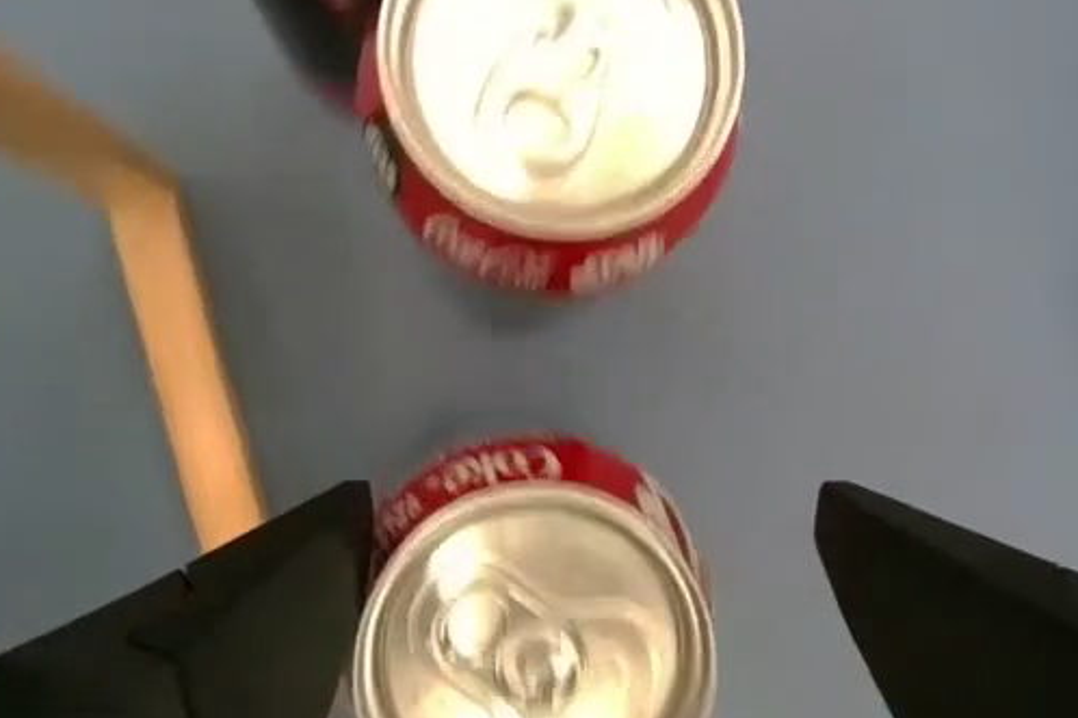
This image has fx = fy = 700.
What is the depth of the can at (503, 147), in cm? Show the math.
Real span ≈ 5.8 cm
Edges: (369, 147), (734, 147)
Span in pixels = 734 - 369 = 365 px
Distance from the camera = focal length * real span / span in pixels = 700 * 5.8 / 365 = 11.1 cm
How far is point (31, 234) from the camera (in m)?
0.22
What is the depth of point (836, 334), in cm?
23.2
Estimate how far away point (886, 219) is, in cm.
23.2
